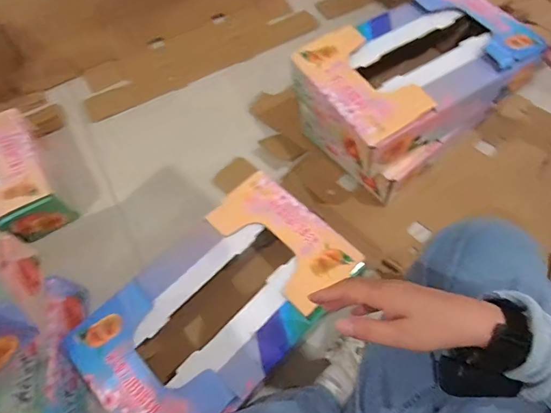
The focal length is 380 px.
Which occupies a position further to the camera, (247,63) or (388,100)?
(247,63)

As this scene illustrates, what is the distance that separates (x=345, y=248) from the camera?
1.966ft

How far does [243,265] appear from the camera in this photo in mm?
700

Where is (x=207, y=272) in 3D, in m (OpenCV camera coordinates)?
(-0.105, 0.105, 0.631)

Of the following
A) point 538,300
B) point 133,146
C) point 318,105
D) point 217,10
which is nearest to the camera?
point 538,300

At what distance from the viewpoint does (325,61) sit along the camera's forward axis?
0.657 meters

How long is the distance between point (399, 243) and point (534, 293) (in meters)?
0.323

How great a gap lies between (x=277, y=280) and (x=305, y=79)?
345mm

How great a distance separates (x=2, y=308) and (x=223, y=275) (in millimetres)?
366

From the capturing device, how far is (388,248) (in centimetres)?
69.5

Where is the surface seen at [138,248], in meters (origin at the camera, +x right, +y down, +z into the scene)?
(-0.250, 0.079, 0.748)

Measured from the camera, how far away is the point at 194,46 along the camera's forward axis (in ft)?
3.405

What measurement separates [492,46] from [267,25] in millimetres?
603

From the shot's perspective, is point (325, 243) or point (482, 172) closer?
point (325, 243)

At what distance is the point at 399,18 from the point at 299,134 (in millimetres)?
297

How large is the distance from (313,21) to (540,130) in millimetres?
629

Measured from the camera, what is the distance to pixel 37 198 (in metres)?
0.733

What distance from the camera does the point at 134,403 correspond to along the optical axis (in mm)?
537

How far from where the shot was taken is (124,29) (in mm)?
966

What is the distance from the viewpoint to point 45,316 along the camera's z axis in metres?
0.602

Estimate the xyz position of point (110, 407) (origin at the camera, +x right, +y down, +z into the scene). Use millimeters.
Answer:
(-219, 273, 549)

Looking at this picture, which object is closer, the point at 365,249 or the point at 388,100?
the point at 388,100

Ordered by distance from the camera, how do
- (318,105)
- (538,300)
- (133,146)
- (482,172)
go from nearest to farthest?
(538,300), (318,105), (482,172), (133,146)
